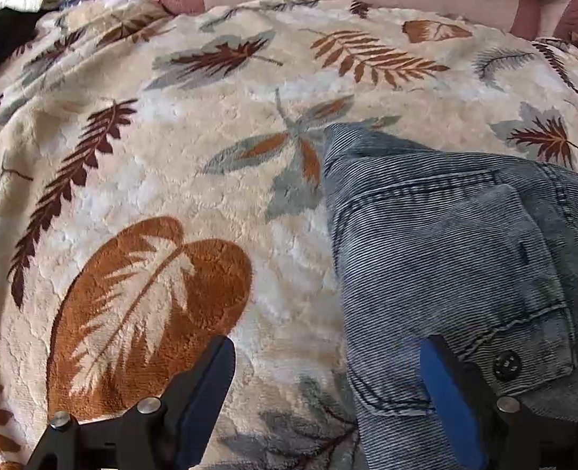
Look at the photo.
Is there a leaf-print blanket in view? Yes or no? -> yes
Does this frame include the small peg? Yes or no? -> no
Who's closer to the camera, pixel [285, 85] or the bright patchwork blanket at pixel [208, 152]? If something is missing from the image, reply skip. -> skip
